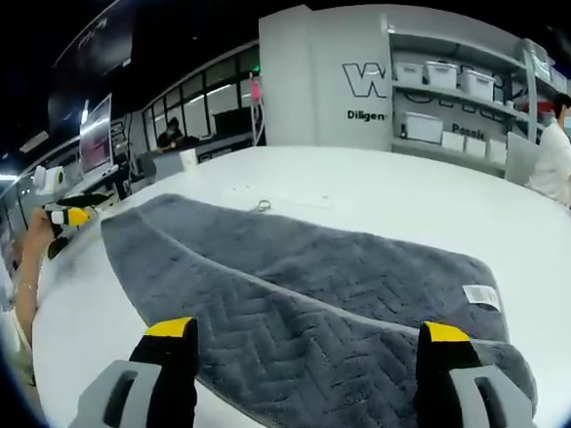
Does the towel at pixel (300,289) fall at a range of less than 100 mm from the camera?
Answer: no
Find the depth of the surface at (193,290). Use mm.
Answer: 188
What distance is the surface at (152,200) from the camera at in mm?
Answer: 478
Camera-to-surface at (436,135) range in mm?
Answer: 1527
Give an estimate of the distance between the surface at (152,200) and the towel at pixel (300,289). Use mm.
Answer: 490
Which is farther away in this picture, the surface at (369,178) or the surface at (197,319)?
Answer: surface at (369,178)
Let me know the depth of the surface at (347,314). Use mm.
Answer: 147
